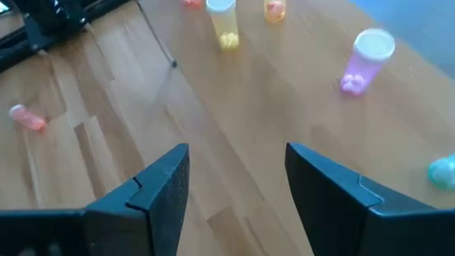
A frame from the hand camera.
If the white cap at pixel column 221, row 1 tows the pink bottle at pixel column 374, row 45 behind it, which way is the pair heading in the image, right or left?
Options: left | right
left
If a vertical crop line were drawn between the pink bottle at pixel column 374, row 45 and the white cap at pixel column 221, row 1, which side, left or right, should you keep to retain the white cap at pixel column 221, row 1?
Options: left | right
left
